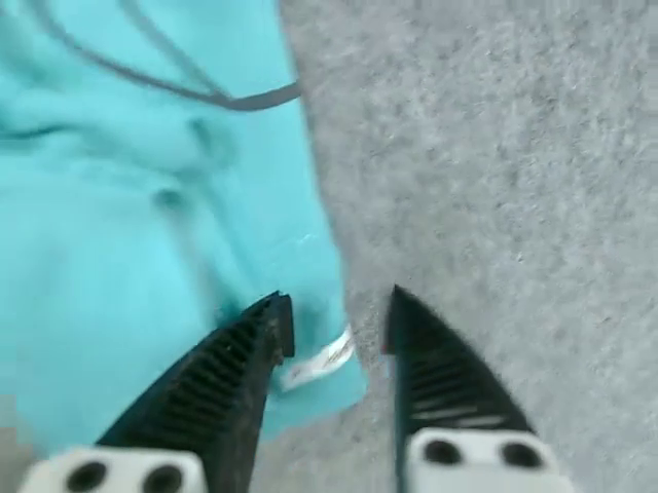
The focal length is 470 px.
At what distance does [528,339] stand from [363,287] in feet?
0.38

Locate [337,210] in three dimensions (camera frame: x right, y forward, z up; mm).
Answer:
(6, 182, 12)

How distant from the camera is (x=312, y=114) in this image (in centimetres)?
16.2

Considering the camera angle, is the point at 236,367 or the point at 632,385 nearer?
the point at 236,367

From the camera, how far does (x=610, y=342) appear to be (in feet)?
0.94

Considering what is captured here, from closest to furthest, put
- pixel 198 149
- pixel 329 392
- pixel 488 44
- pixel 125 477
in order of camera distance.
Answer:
pixel 125 477 < pixel 198 149 < pixel 488 44 < pixel 329 392

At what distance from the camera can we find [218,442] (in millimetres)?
81

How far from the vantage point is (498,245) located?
0.22 meters

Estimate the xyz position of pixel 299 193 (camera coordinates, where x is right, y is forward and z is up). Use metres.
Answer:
(-0.008, 0.163, 0.016)

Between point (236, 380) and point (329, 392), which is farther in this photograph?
point (329, 392)

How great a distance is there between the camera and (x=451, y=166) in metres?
0.19

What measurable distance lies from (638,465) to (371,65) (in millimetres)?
394

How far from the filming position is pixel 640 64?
0.649ft

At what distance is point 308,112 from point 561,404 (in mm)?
257

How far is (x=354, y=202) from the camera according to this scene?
18.3cm

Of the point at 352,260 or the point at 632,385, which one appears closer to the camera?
the point at 352,260

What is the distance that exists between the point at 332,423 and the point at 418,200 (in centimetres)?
12.4

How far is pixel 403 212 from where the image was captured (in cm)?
19.3

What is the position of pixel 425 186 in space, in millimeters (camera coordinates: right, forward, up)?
(42, 191, 22)

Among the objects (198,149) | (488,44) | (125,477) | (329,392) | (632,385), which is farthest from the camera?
(632,385)

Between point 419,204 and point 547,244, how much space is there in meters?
0.08

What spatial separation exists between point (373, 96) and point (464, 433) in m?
0.12

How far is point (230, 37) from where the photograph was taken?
5.56 inches
